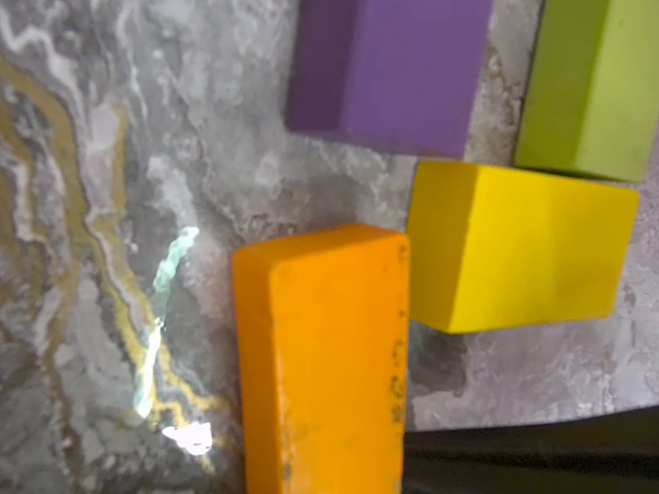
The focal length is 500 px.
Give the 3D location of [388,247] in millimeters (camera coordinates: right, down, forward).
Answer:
(9, 0, 86)

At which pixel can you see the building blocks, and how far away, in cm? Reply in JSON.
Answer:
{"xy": [522, 246], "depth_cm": 10.9}

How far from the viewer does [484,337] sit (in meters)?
0.134

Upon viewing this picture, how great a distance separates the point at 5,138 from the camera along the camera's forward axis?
0.059 meters

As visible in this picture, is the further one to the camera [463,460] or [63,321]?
[463,460]

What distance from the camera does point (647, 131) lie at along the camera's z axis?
131 mm

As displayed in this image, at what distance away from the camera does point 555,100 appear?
0.391ft

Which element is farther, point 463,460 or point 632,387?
point 632,387

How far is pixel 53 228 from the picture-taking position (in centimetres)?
6.4

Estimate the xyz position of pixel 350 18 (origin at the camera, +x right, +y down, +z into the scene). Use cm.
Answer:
(0.2, -3.1, 7.5)

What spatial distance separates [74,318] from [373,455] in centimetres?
5.8

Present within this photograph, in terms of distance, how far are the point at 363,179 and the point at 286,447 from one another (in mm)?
49

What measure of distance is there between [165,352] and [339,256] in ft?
0.105

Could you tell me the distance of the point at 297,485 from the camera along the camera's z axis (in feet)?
0.271

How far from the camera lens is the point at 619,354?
183 millimetres

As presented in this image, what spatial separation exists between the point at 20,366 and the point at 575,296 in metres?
0.116

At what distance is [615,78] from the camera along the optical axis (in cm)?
11.8

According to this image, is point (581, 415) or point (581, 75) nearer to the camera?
point (581, 75)

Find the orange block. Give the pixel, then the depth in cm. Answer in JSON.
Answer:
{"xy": [322, 430], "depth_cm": 8.4}
